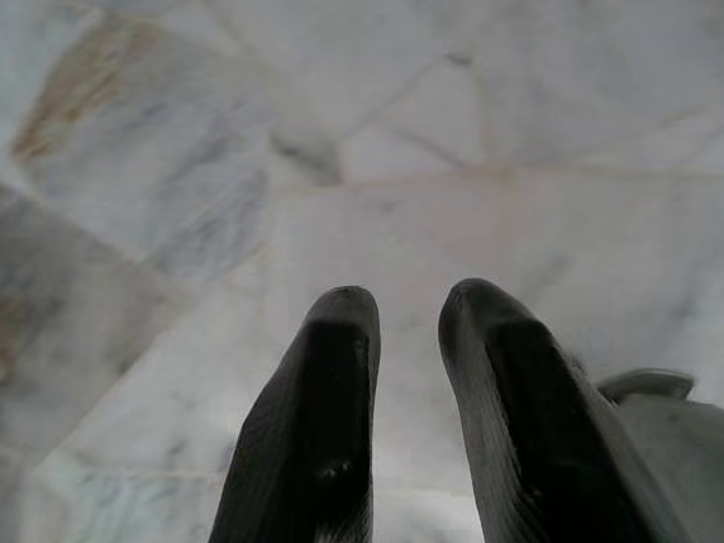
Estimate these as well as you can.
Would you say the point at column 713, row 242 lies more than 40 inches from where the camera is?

No.

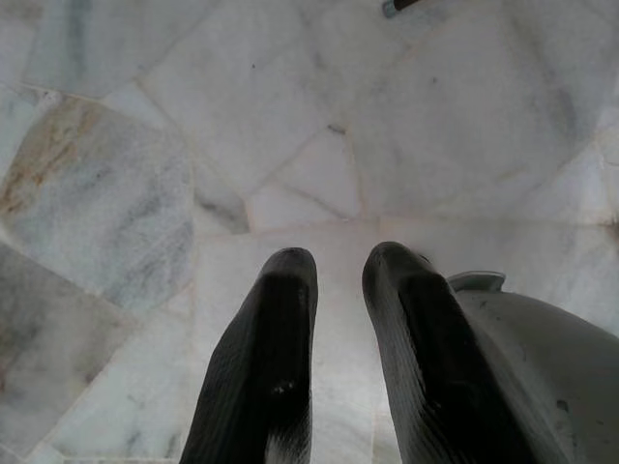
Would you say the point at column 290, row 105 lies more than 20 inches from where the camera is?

Yes.

